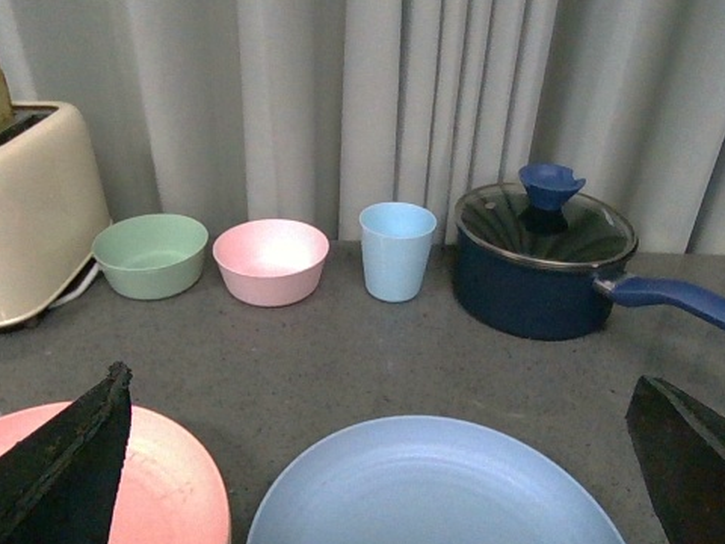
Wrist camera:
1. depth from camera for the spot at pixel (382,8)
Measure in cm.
56.6 centimeters
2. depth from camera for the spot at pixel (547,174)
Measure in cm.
58.1 centimeters
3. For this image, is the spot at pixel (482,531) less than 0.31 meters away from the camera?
no
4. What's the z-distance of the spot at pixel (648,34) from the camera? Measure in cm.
60.4 centimeters
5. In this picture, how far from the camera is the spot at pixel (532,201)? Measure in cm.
58.0 centimeters
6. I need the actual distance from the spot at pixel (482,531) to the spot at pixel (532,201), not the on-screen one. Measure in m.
0.311 meters
